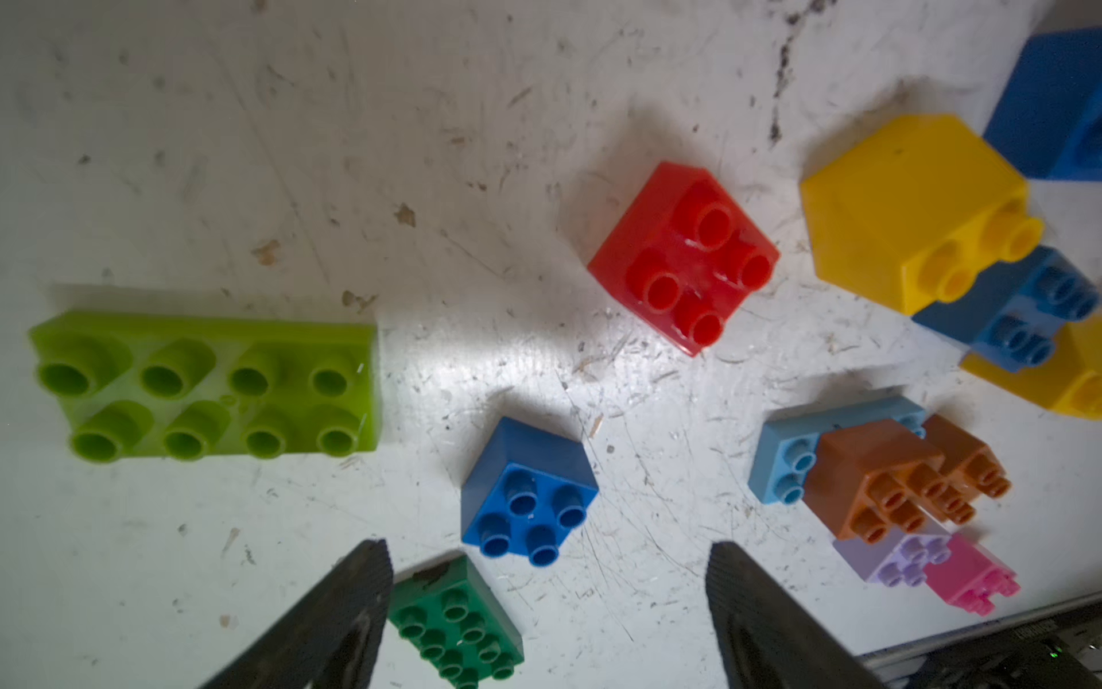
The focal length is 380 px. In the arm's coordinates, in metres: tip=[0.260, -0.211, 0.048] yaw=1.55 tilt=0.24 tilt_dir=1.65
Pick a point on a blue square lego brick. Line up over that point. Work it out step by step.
Blue square lego brick: at (530, 489)
Going straight down, the gripper lands at: (536, 509)
Gap right in the picture ≈ -0.001 m
Gap up in the picture ≈ 0.009 m
Picture right, in the arm's axes = (cos(yaw), sin(yaw)) = (cos(1.55), sin(1.55)) = (0.021, 1.000)
Picture up, in the arm's axes = (-sin(yaw), cos(yaw)) = (-1.000, 0.021)
Move = gap right × picture right + gap up × picture up = -0.001 × (0.021, 1.000) + 0.009 × (-1.000, 0.021) = (-0.009, -0.001) m
Goal = tip + move = (0.260, -0.211) + (-0.009, -0.001) = (0.251, -0.212) m
Length of the move = √((-0.009)² + (-0.001)²) = 0.009 m
Already lined up (within 0.02 m)? 0.009 < 0.02, so yes
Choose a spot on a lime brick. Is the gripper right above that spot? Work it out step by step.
Lime brick: at (185, 388)
Going straight down, the gripper lands at: (536, 509)
Gap right in the picture ≈ -0.073 m
Gap up in the picture ≈ 0.044 m
Picture right, in the arm's axes = (cos(yaw), sin(yaw)) = (cos(1.55), sin(1.55)) = (0.021, 1.000)
Picture up, in the arm's axes = (-sin(yaw), cos(yaw)) = (-1.000, 0.021)
Move = gap right × picture right + gap up × picture up = -0.073 × (0.021, 1.000) + 0.044 × (-1.000, 0.021) = (-0.046, -0.072) m
Goal = tip + move = (0.260, -0.211) + (-0.046, -0.072) = (0.214, -0.283) m
Length of the move = √((-0.046)² + (-0.072)²) = 0.085 m
Lined up (within 0.02 m)? 0.085 ≥ 0.02, so no
